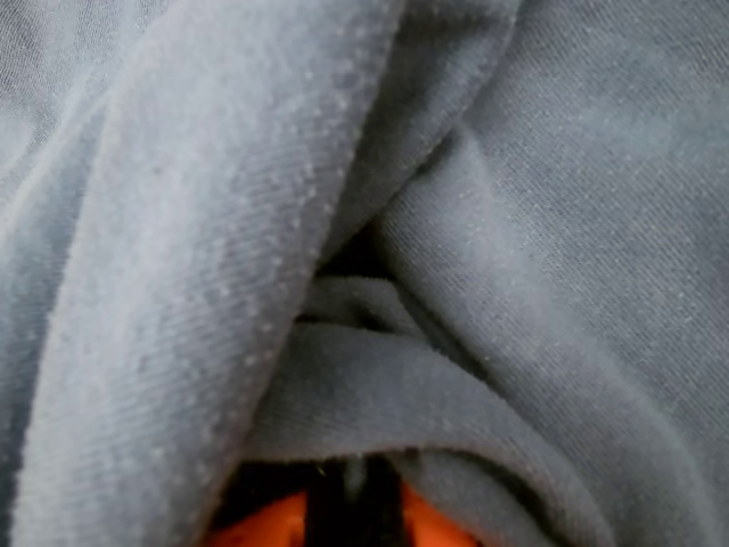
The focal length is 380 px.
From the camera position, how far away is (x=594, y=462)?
68 mm

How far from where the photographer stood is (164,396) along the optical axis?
0.05m

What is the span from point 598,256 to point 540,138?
2.3 centimetres

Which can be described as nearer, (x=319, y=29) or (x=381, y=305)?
(x=319, y=29)

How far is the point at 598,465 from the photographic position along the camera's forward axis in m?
0.07

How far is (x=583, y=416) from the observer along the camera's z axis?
68mm

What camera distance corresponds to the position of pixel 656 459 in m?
0.07

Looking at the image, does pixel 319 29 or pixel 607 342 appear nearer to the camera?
pixel 319 29

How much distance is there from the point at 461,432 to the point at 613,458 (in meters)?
0.03

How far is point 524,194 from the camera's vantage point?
0.229 ft

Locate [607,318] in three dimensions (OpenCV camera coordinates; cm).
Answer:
(4.9, 0.8, 6.8)

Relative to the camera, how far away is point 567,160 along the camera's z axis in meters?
0.07

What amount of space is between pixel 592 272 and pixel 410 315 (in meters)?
0.03

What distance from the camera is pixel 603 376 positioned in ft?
0.22

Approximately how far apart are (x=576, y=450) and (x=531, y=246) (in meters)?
0.04

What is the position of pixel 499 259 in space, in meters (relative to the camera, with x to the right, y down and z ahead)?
(0.031, -0.002, 0.071)

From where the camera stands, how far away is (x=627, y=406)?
6.8cm

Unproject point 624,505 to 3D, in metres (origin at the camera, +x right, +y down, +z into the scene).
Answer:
(0.053, 0.042, 0.069)
